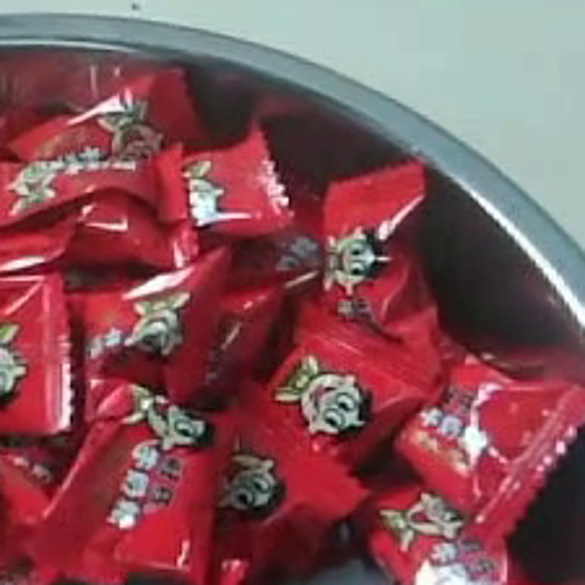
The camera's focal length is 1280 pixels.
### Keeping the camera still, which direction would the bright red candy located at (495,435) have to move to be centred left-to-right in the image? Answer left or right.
left

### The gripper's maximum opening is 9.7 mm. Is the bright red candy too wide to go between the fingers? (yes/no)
yes

